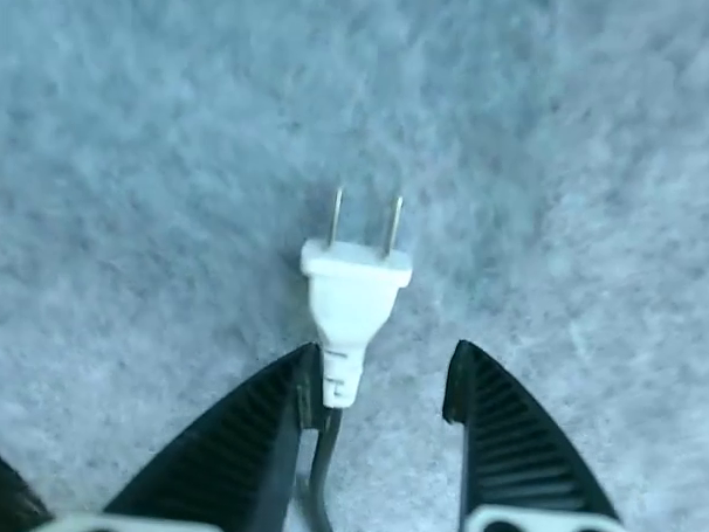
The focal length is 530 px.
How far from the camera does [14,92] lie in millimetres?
108

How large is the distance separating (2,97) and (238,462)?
8.7 centimetres

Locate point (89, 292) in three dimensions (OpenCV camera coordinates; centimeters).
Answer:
(-6.4, 0.7, 13.0)

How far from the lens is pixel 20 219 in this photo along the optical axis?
0.121m

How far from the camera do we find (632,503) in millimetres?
158

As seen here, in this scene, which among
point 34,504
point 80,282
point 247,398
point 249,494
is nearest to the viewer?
point 249,494

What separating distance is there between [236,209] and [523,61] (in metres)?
0.067

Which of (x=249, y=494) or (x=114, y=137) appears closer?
(x=249, y=494)

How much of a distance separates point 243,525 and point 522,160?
86 mm

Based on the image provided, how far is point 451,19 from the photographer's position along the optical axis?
99 millimetres

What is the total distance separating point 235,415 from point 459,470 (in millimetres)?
81

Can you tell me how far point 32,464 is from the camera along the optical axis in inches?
6.21

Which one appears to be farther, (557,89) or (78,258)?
(78,258)

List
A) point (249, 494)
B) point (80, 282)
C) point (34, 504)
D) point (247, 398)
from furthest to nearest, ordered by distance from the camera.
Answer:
point (34, 504)
point (80, 282)
point (247, 398)
point (249, 494)

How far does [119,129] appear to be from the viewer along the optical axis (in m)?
0.111

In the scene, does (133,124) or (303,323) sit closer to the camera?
(133,124)

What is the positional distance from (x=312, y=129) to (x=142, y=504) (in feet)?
0.244

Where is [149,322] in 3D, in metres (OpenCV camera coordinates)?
(-0.051, 0.014, 0.133)

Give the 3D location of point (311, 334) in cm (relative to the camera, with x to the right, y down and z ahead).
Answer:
(-1.1, 1.7, 13.3)

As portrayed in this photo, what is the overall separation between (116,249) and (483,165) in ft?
0.280

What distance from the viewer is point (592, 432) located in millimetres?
146

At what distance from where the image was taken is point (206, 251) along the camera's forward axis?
0.404ft

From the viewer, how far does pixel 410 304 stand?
12.8 centimetres
